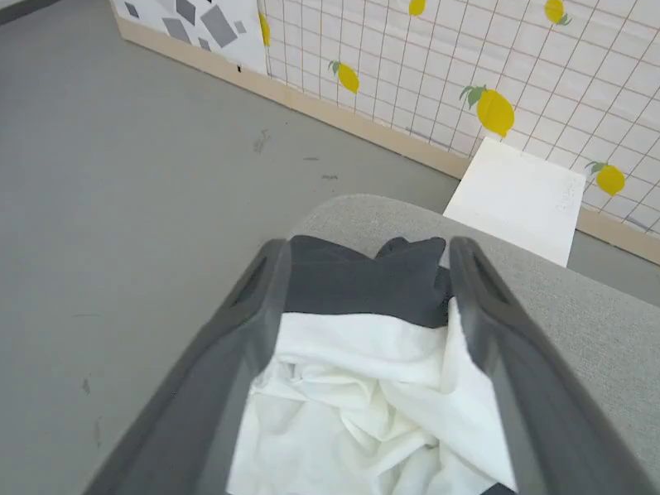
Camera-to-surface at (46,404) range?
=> Looks like 64.6 cm.
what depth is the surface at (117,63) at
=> Close to 120.7 cm.
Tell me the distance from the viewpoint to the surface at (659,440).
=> About 28.0 cm.
